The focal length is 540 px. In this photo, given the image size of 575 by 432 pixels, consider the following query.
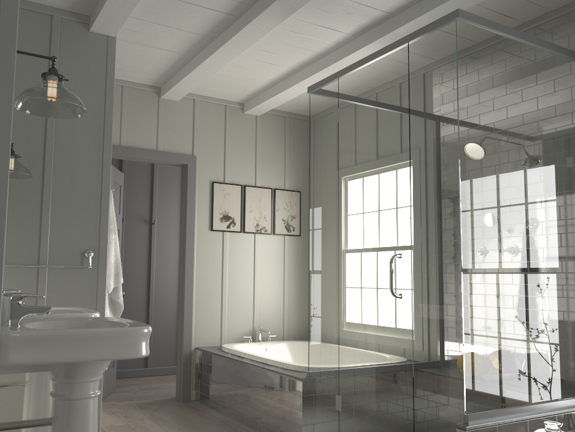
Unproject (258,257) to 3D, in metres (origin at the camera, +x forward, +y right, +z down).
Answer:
(5.22, -0.29, 0.40)

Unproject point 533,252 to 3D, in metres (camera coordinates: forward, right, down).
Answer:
(2.79, 1.23, 0.19)

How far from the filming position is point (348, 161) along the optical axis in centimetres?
325

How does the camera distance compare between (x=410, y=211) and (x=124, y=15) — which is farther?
(x=124, y=15)

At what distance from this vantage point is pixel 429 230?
2.68 m

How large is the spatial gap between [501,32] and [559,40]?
959 millimetres

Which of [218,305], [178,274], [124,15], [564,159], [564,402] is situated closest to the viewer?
[564,402]

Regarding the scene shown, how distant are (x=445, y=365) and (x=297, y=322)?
117 inches

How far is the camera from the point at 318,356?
336 centimetres

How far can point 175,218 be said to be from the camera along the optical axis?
6.19 meters

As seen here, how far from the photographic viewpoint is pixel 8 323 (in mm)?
1910

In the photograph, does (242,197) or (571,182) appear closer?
(571,182)

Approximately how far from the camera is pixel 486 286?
258 centimetres

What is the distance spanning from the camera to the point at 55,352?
1.76 metres

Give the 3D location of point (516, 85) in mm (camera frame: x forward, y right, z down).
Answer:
(2841, 1159, -662)

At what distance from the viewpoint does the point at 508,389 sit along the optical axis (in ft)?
8.51

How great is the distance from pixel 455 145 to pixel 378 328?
1.03 meters

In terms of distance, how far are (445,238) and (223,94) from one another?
3046 millimetres

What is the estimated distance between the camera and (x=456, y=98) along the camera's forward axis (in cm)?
260

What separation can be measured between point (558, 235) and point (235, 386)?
249 cm

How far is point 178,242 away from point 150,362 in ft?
4.48

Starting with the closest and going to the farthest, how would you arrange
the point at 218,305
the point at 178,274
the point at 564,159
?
the point at 564,159 → the point at 218,305 → the point at 178,274

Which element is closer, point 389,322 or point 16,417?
point 389,322
